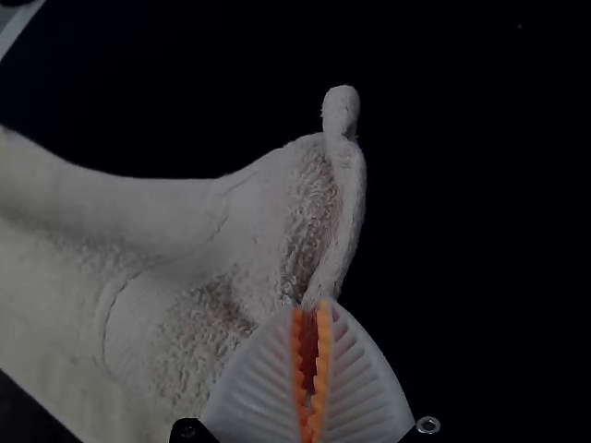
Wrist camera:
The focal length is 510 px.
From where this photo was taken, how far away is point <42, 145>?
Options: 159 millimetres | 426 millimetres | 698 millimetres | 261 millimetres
426 millimetres
